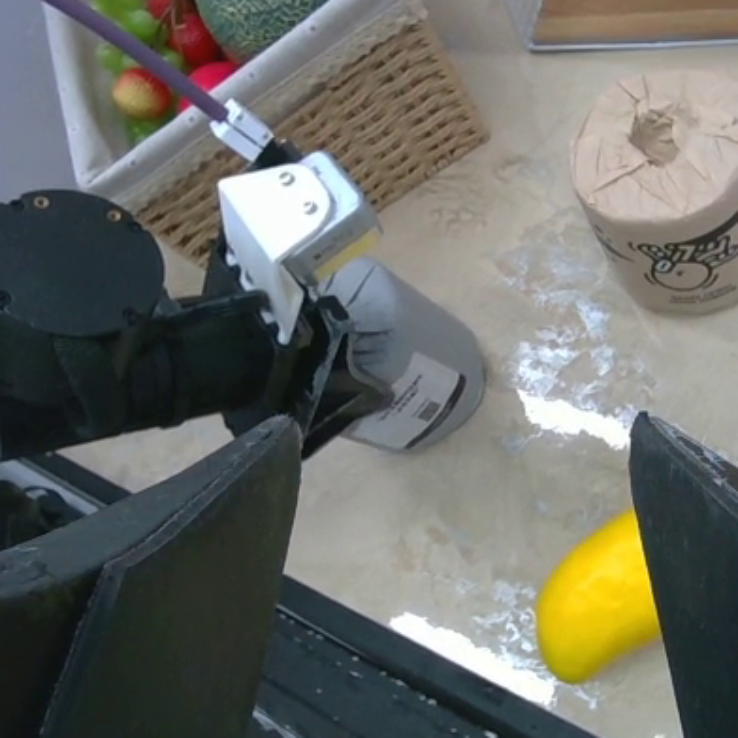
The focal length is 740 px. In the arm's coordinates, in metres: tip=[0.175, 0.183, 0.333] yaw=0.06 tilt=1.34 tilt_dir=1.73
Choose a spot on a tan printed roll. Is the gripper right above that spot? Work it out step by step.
Tan printed roll: at (673, 192)
Spot straight below the gripper: (695, 600)
Gap right in the picture ≈ 0.030 m, after correcting for the viewing angle (in raw pixels, the point is left of the landing spot)
Gap up in the picture ≈ 0.188 m
Picture right, in the arm's axes = (cos(yaw), sin(yaw)) = (cos(0.06), sin(0.06)) = (0.998, 0.060)
Picture up, in the arm's axes = (-sin(yaw), cos(yaw)) = (-0.060, 0.998)
Move = gap right × picture right + gap up × picture up = 0.030 × (0.998, 0.060) + 0.188 × (-0.060, 0.998) = (0.019, 0.189) m
New position = tip + move = (0.175, 0.183) + (0.019, 0.189) = (0.194, 0.372) m
Length of the move = √(0.019² + 0.189²) = 0.190 m
Lined up (within 0.02 m)? 0.190 ≥ 0.02, so no
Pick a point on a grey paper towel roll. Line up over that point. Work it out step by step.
Grey paper towel roll: at (409, 364)
Spot straight below the gripper: (695, 600)
Gap right in the picture ≈ -0.131 m
Gap up in the picture ≈ 0.126 m
Picture right, in the arm's axes = (cos(yaw), sin(yaw)) = (cos(0.06), sin(0.06)) = (0.998, 0.060)
Picture up, in the arm's axes = (-sin(yaw), cos(yaw)) = (-0.060, 0.998)
Move = gap right × picture right + gap up × picture up = -0.131 × (0.998, 0.060) + 0.126 × (-0.060, 0.998) = (-0.138, 0.118) m
New position = tip + move = (0.175, 0.183) + (-0.138, 0.118) = (0.037, 0.301) m
Length of the move = √((-0.138)² + 0.118²) = 0.182 m
Lined up to begin with (within 0.02 m)? 0.182 ≥ 0.02, so no
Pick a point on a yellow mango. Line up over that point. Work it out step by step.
Yellow mango: at (605, 597)
Spot straight below the gripper: (695, 600)
Gap right in the picture ≈ -0.038 m
Gap up in the picture ≈ -0.002 m
Picture right, in the arm's axes = (cos(yaw), sin(yaw)) = (cos(0.06), sin(0.06)) = (0.998, 0.060)
Picture up, in the arm's axes = (-sin(yaw), cos(yaw)) = (-0.060, 0.998)
Move = gap right × picture right + gap up × picture up = -0.038 × (0.998, 0.060) + (-0.002) × (-0.060, 0.998) = (-0.038, -0.004) m
New position = tip + move = (0.175, 0.183) + (-0.038, -0.004) = (0.137, 0.179) m
Length of the move = √((-0.038)² + (-0.004)²) = 0.038 m
Lined up to begin with (within 0.02 m)? 0.038 ≥ 0.02, so no
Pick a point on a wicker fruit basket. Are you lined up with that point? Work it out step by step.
Wicker fruit basket: at (360, 108)
Spot straight below the gripper: (695, 600)
Gap right in the picture ≈ -0.171 m
Gap up in the picture ≈ 0.325 m
Picture right, in the arm's axes = (cos(yaw), sin(yaw)) = (cos(0.06), sin(0.06)) = (0.998, 0.060)
Picture up, in the arm's axes = (-sin(yaw), cos(yaw)) = (-0.060, 0.998)
Move = gap right × picture right + gap up × picture up = -0.171 × (0.998, 0.060) + 0.325 × (-0.060, 0.998) = (-0.190, 0.314) m
New position = tip + move = (0.175, 0.183) + (-0.190, 0.314) = (-0.015, 0.497) m
Length of the move = √((-0.190)² + 0.314²) = 0.367 m
Lined up (within 0.02 m)? 0.367 ≥ 0.02, so no
